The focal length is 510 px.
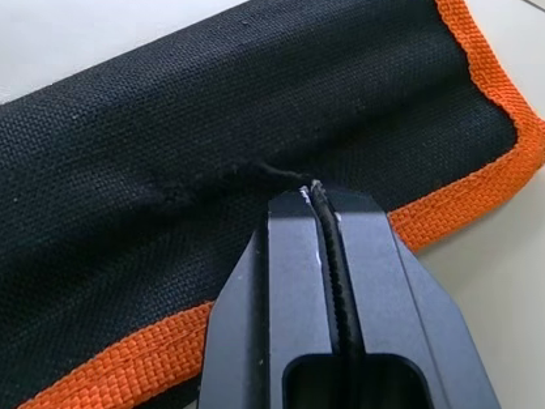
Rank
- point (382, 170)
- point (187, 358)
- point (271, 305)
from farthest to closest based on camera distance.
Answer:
point (382, 170), point (187, 358), point (271, 305)

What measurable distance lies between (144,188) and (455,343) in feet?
0.20

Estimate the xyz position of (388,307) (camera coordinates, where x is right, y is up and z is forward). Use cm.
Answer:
(1.4, -1.3, 6.4)

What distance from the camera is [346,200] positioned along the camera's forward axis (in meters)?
0.08

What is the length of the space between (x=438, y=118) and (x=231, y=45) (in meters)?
0.05

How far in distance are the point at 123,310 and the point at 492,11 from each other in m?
0.13

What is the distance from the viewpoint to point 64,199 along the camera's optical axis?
9.1 cm

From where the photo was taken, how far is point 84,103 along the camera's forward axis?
3.87 inches

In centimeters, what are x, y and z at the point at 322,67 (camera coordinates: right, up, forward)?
(1.1, 3.1, 11.5)

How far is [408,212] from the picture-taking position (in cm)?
10.6

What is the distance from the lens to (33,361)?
8.3 centimetres

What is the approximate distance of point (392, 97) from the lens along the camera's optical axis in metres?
0.12

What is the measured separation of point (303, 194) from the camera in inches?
3.51

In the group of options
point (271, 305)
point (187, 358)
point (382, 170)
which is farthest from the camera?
point (382, 170)

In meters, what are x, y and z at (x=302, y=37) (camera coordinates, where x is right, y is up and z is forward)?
(0.007, 0.038, 0.115)

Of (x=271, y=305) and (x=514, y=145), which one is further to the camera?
(x=514, y=145)

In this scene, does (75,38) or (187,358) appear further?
(75,38)

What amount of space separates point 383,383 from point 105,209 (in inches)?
2.22

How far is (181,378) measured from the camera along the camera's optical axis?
8.4cm

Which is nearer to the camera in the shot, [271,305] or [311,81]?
[271,305]

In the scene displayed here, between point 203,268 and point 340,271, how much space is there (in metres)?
0.03

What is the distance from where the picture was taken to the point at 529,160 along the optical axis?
0.12 m
